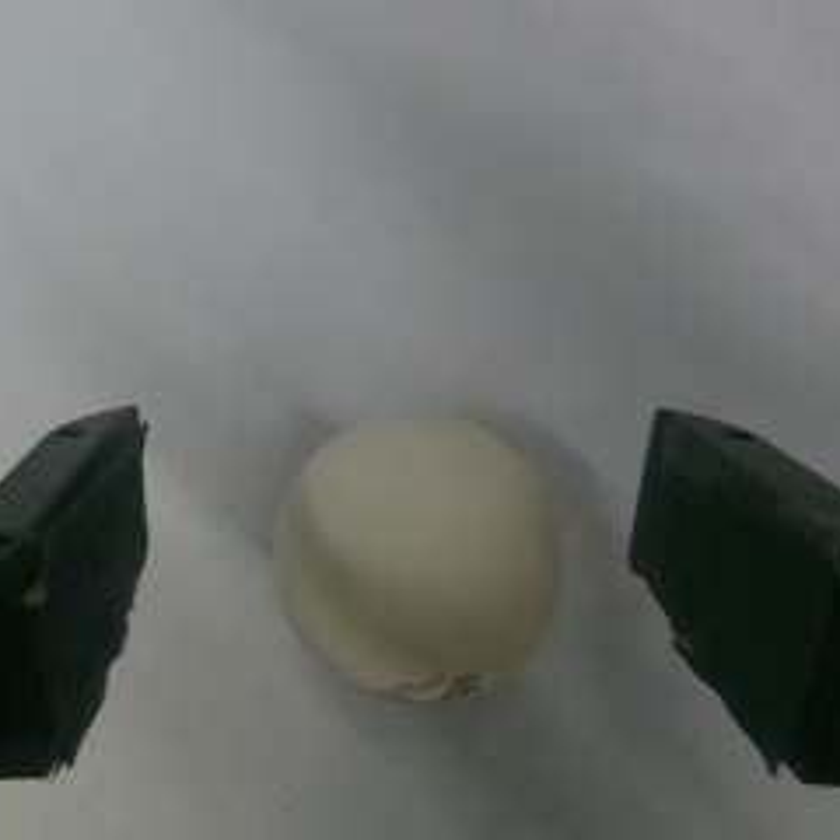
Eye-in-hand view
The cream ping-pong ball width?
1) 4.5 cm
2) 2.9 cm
1
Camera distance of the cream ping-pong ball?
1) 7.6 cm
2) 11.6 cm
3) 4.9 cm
2
